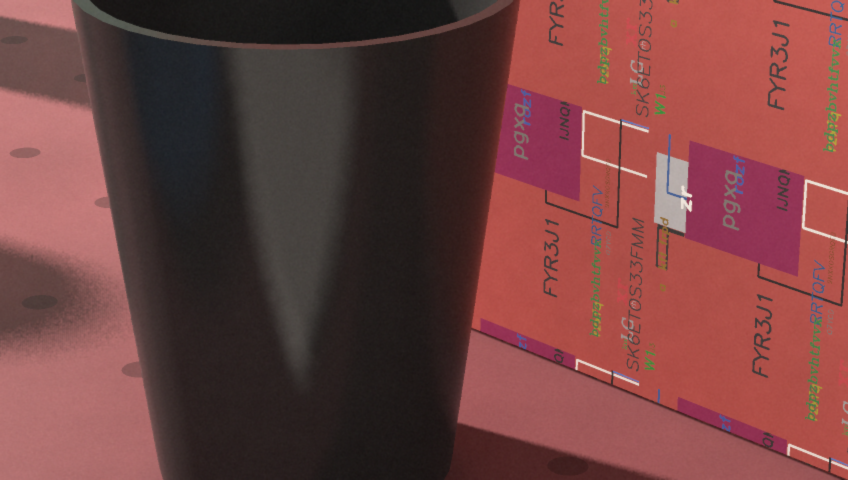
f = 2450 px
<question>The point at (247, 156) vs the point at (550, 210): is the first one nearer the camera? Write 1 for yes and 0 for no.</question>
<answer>1</answer>
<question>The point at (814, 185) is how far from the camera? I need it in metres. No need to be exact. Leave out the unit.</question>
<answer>0.51</answer>
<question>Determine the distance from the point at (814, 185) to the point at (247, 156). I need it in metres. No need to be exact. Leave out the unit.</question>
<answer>0.12</answer>
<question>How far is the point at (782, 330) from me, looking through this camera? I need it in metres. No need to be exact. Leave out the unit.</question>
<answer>0.52</answer>
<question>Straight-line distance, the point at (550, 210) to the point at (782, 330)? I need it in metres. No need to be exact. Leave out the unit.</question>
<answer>0.07</answer>
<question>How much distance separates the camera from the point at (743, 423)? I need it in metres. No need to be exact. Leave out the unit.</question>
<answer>0.54</answer>
